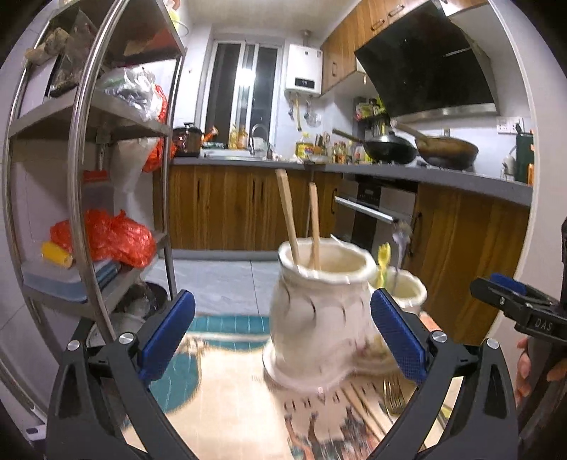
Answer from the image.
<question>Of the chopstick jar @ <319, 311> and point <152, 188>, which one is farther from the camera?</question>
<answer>Point <152, 188></answer>
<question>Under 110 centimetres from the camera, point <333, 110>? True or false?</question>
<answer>False</answer>
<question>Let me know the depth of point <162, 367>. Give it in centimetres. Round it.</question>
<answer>6 centimetres</answer>
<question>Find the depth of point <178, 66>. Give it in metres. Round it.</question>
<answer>0.62 metres</answer>
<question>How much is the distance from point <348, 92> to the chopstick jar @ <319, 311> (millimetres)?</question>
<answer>2011 millimetres</answer>
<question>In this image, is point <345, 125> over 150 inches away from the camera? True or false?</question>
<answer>False</answer>
